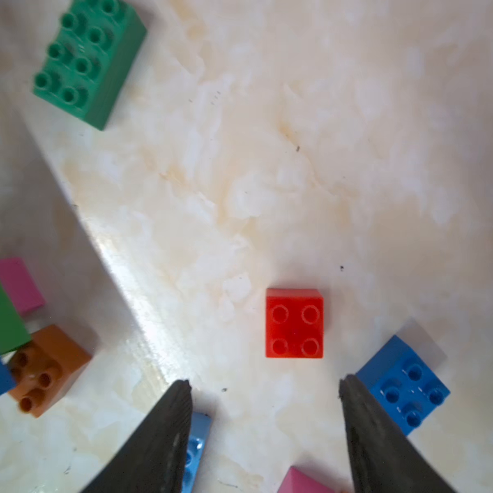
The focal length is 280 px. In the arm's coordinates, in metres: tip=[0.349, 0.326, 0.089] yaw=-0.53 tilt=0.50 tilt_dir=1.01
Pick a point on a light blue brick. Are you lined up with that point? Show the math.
Light blue brick: at (198, 444)
Spot straight below the gripper: (267, 344)
Gap right in the image ≈ -0.038 m
Gap up in the image ≈ -0.052 m
Image right, in the arm's axes = (cos(yaw), sin(yaw)) = (cos(-0.53), sin(-0.53)) = (0.863, -0.506)
Image up, in the arm's axes = (-sin(yaw), cos(yaw)) = (0.506, 0.863)
Move = gap right × image right + gap up × image up = -0.038 × (0.863, -0.506) + (-0.052) × (0.506, 0.863) = (-0.059, -0.026) m
New position = tip + move = (0.349, 0.326) + (-0.059, -0.026) = (0.290, 0.300) m
Length of the move = √((-0.059)² + (-0.026)²) = 0.064 m
Lined up (within 0.02 m)? 0.064 ≥ 0.02, so no
